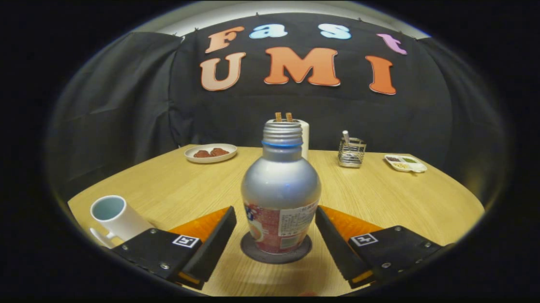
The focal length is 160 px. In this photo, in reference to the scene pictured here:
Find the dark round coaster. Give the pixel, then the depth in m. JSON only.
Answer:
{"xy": [276, 258], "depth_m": 0.147}

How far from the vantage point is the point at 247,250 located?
16.4cm

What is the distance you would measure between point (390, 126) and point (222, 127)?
2.897 feet

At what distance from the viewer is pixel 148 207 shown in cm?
23.2

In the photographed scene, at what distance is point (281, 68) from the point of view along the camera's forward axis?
2.139ft

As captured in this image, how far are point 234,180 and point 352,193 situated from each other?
0.967ft

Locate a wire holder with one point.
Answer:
(351, 152)

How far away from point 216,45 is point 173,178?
88.9 centimetres

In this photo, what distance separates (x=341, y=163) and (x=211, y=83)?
0.810m

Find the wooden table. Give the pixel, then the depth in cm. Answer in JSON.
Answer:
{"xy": [392, 202], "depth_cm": 23.8}

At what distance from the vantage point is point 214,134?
0.852 m

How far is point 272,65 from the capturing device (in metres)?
0.659

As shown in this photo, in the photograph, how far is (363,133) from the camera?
0.637 metres

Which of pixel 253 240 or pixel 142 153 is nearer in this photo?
pixel 253 240

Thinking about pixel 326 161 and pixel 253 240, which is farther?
pixel 326 161

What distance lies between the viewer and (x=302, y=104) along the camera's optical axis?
68.0cm

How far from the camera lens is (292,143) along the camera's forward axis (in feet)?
0.359

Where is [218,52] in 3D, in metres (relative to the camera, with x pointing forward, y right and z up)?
(0.703, -0.308, 0.676)

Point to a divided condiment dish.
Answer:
(405,163)

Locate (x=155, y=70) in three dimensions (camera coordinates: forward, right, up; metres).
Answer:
(0.644, -0.741, 0.599)

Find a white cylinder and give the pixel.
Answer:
(304, 139)
